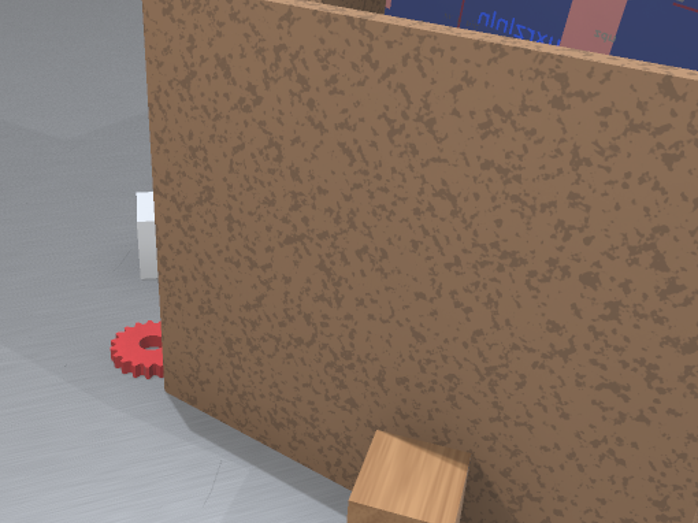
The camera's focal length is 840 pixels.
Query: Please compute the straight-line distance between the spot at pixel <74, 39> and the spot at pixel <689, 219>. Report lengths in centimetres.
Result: 99.0
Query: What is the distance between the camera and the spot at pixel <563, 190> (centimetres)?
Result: 28.3
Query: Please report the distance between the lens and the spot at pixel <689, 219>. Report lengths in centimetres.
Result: 26.5
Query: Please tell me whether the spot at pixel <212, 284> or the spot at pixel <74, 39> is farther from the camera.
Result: spot at pixel <74, 39>
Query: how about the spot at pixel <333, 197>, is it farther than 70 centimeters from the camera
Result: No.
